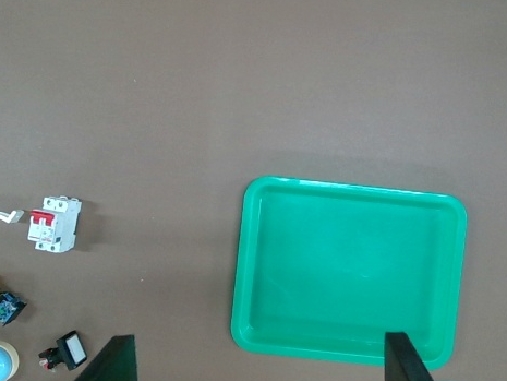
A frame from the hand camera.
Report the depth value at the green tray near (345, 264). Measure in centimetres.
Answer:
65.1 cm or so.
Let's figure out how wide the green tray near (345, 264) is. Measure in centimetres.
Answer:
About 33.2 cm, judging by the image.
